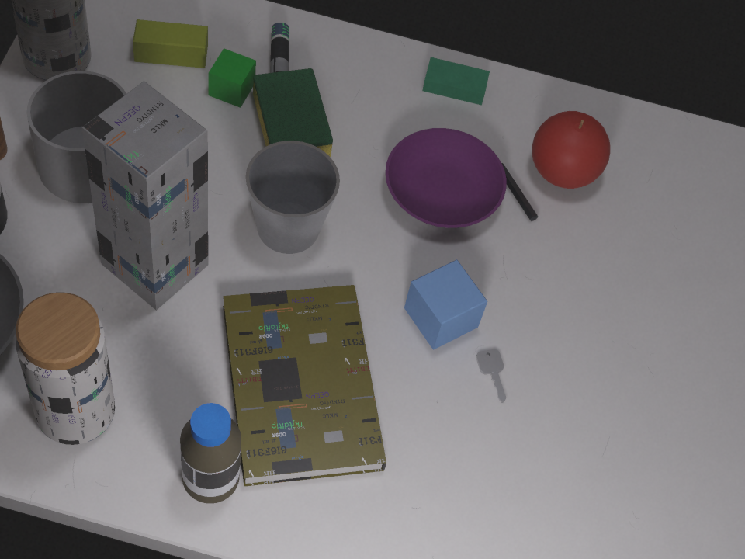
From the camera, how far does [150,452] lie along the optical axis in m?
1.031

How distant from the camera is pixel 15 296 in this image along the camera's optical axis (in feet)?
3.464

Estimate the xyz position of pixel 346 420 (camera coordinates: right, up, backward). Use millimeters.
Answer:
(-22, -117, -1045)

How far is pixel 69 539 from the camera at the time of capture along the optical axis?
1.923 meters

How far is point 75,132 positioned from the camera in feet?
3.886

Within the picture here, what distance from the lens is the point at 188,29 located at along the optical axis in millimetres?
1228

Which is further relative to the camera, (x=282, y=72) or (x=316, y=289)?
(x=282, y=72)

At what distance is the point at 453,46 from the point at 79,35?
1440 mm

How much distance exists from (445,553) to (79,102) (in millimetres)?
527

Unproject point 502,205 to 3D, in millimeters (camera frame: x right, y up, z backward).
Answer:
(124, 71, -1200)

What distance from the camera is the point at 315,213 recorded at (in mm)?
1078

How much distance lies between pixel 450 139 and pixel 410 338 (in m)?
0.216

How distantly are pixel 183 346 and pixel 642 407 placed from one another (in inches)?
15.92

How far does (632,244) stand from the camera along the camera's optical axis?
1.192 m

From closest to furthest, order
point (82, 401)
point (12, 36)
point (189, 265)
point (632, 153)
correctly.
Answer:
point (82, 401) → point (189, 265) → point (632, 153) → point (12, 36)

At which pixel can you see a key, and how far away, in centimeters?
[492, 369], 110.3 centimeters

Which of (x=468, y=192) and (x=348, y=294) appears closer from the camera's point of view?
(x=348, y=294)

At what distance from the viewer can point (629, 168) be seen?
4.068ft
